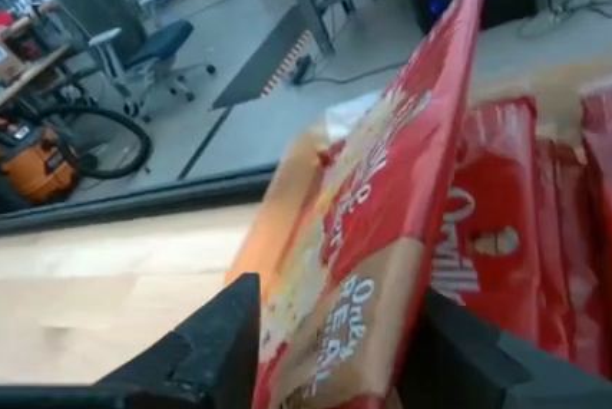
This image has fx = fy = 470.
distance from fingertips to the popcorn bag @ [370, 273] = 3 cm.
